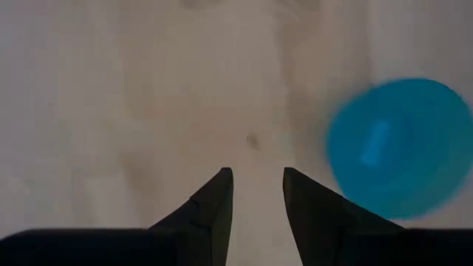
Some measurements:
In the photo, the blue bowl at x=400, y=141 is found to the right of the gripper.
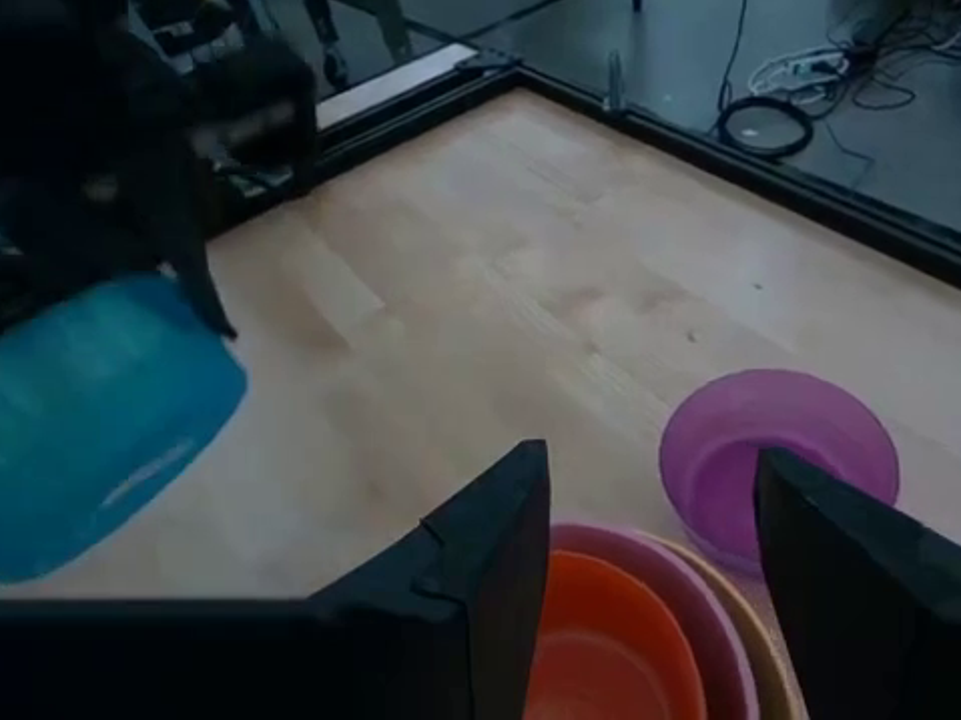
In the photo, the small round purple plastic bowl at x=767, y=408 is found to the right of the gripper.
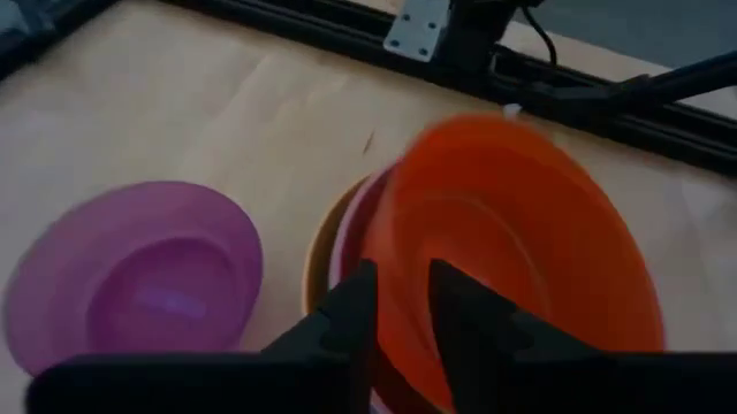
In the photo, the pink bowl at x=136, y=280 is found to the left of the gripper.
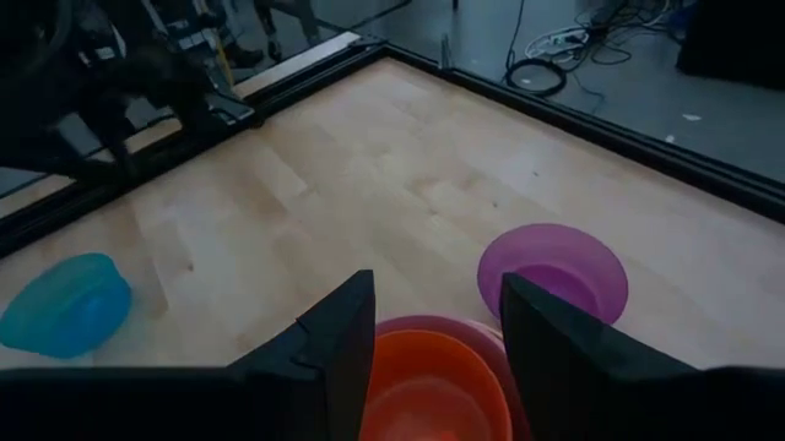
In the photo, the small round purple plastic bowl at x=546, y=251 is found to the right of the gripper.
